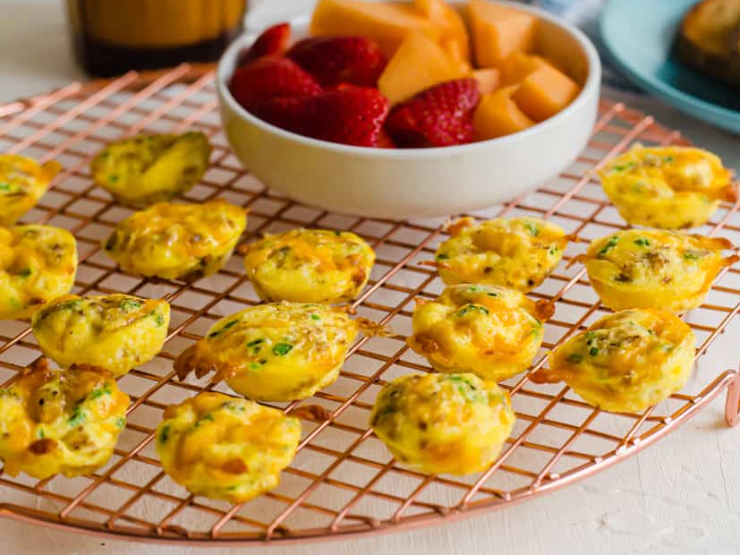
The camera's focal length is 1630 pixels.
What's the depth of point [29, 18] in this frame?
76 cm
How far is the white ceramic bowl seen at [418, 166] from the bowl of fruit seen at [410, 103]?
3 cm
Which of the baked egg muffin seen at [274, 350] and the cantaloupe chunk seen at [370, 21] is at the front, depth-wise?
the baked egg muffin
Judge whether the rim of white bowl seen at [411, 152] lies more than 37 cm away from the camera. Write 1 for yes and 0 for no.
1
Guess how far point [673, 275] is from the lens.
51 cm
